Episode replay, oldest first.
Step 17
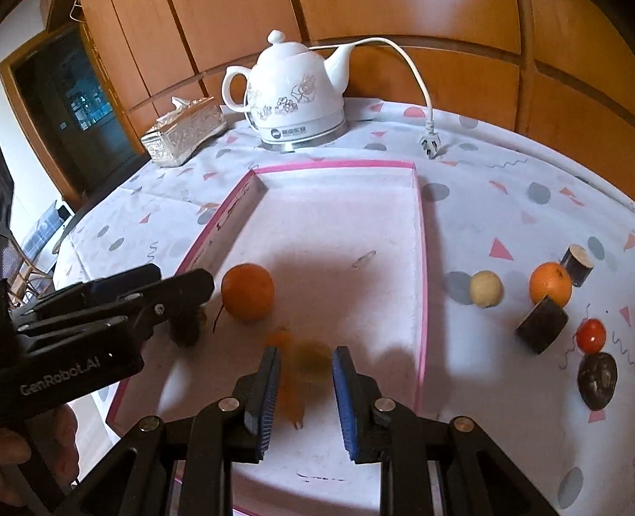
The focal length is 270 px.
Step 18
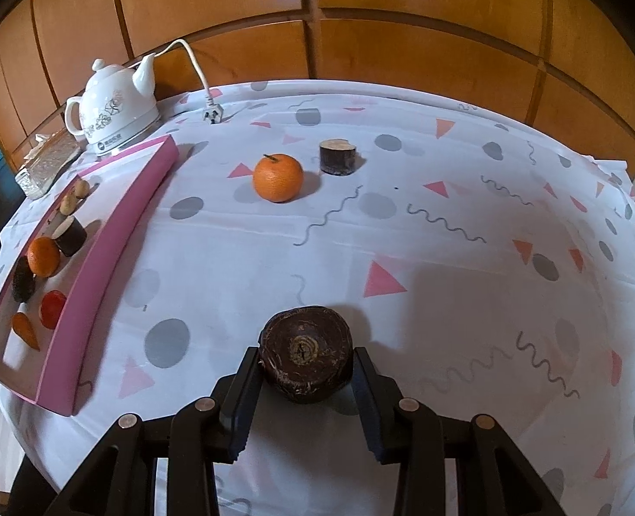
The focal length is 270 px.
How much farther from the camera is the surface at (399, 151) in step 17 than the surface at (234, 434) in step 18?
10.4 in

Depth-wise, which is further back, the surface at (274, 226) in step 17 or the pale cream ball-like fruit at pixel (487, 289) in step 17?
the surface at (274, 226) in step 17

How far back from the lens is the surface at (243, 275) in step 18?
6.3 in

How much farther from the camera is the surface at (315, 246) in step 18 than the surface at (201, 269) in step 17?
1.8 in

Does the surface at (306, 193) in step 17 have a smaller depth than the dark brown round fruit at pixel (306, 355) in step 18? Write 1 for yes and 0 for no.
0

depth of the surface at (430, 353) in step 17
5.9 in

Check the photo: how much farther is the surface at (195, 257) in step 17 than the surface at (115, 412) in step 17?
4.0 in

